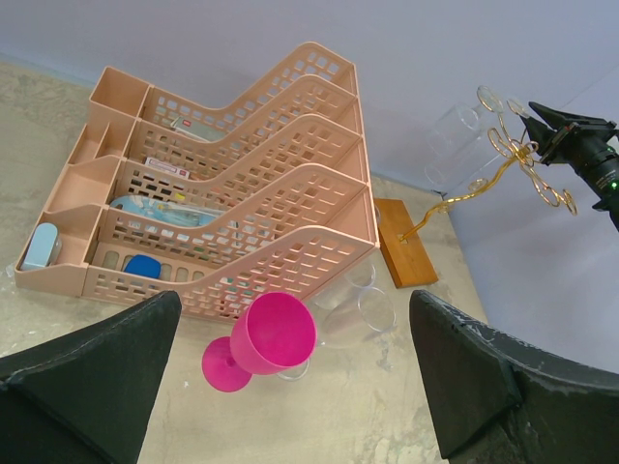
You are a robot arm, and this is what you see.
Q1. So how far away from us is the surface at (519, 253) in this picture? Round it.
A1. About 0.88 m

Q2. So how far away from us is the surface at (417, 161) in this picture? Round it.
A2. About 0.97 m

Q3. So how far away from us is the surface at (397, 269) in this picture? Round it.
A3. About 0.78 m

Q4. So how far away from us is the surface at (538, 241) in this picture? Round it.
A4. About 0.85 m

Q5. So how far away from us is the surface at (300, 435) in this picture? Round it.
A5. About 0.52 m

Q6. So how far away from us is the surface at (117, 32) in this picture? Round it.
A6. About 0.59 m

